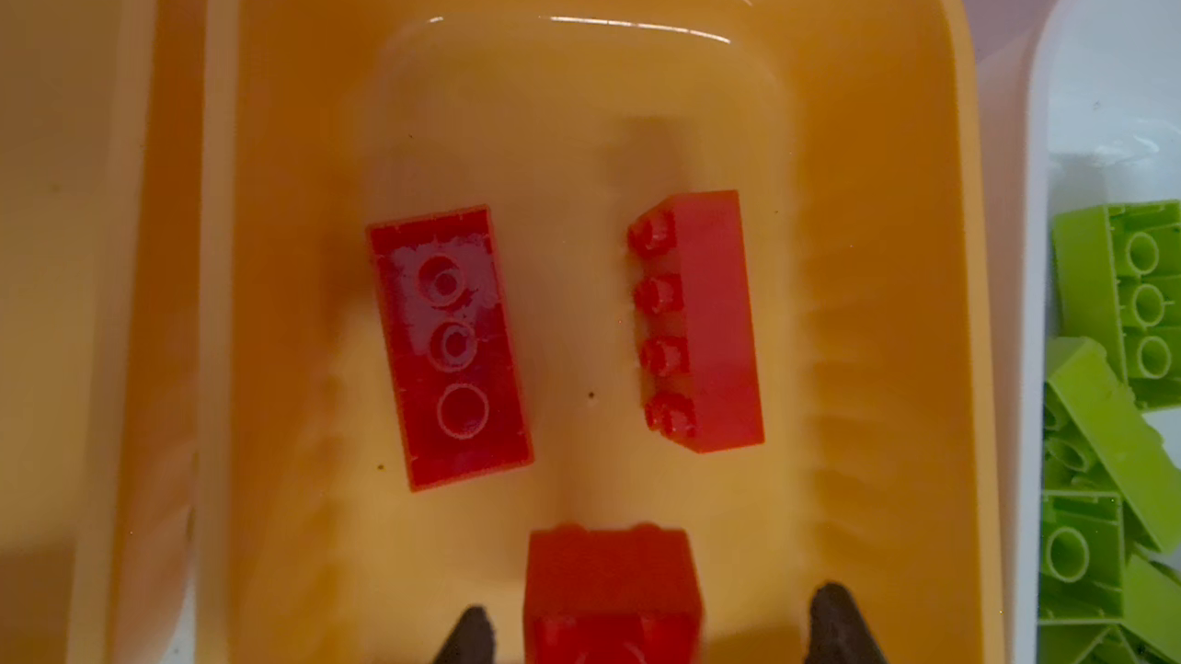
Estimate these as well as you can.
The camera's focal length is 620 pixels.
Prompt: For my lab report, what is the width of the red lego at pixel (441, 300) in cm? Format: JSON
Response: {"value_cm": 3.0}

